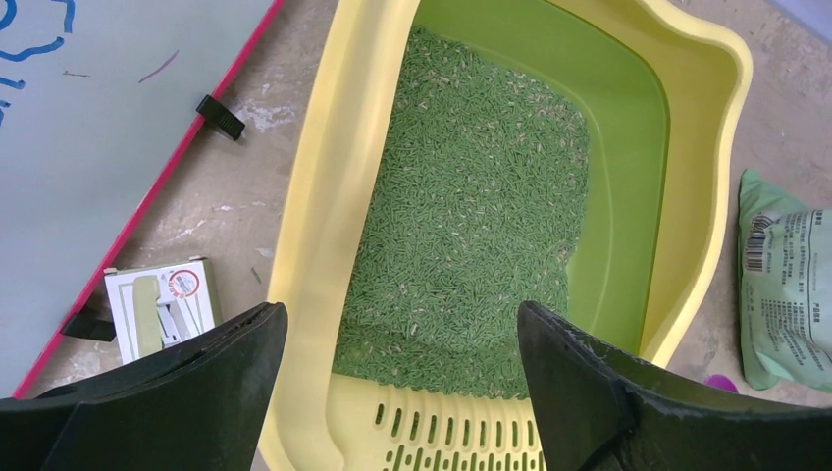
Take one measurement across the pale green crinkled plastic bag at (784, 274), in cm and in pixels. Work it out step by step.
Actual size ≈ 21.2 cm
Opposite edges: (784, 192), (784, 378)
Apparent size = 378 − 192 = 186 px
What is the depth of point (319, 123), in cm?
23.8
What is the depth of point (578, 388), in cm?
9.2
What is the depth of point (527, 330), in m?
0.133
